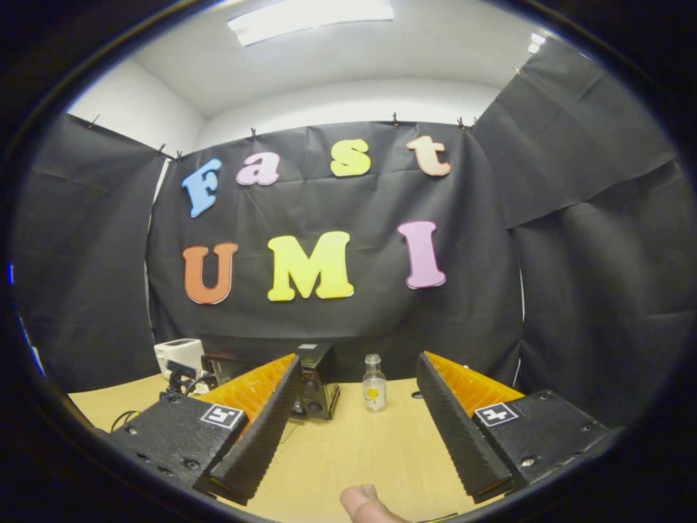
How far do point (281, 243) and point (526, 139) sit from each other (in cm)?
117.2

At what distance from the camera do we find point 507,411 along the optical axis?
0.06 metres

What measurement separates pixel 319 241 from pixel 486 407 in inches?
35.65

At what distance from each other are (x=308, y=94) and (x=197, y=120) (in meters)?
1.12

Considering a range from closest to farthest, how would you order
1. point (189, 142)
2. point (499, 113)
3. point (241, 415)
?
point (241, 415) < point (499, 113) < point (189, 142)

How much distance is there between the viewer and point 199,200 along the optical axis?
0.98 m

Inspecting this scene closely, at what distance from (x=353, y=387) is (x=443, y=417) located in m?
0.75

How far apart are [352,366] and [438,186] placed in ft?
3.08

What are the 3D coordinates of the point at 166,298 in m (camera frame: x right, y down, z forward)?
(-0.908, 0.198, 0.881)

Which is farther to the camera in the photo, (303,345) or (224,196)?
(224,196)

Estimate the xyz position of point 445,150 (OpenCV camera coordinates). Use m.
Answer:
(0.474, -0.628, 0.961)

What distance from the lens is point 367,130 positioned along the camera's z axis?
1024mm

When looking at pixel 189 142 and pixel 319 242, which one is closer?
pixel 319 242

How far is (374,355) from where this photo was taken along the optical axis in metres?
0.55

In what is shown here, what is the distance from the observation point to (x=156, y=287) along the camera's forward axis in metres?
0.87

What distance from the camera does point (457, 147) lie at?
3.117 ft

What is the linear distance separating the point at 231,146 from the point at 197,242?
0.65m

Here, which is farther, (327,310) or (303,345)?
(327,310)

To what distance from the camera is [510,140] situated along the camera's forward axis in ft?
2.34

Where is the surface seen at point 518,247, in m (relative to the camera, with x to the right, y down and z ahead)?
(0.724, -0.075, 0.802)

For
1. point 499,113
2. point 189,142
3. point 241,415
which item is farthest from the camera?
point 189,142

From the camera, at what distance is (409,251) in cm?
89.1

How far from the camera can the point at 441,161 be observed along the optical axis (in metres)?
0.95
